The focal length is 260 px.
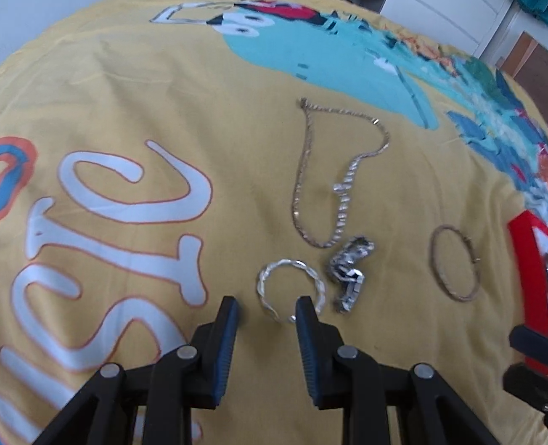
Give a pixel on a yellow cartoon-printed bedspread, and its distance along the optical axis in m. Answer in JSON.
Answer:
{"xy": [144, 91], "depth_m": 0.181}

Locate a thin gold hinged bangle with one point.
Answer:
[456,264]

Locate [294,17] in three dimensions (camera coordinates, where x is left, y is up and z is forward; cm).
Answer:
(-4.3, 40.8, 39.1)

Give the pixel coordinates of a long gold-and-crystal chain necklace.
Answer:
(343, 207)

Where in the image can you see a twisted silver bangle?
(289,288)

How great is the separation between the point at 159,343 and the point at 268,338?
0.178ft

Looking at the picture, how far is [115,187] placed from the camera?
13.4 cm

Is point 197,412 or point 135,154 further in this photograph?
point 135,154

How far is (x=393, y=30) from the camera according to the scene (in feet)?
2.13

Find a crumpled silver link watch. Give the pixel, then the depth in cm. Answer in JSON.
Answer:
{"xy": [347, 271], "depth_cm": 15.1}

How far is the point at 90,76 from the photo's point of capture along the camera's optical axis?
0.18m

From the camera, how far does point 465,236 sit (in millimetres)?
196

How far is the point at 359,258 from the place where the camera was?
0.16 meters

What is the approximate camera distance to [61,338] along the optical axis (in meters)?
0.08

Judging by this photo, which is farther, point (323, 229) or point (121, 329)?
point (323, 229)

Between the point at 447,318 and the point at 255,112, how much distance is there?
0.726ft

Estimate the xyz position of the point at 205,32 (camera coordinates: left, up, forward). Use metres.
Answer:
(0.091, 0.262, 0.275)

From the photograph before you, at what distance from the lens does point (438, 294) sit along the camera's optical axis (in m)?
0.16

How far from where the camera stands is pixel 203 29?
11.06 inches

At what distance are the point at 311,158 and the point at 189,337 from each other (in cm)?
14.6

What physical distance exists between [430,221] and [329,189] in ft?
0.32

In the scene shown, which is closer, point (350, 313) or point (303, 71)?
point (350, 313)
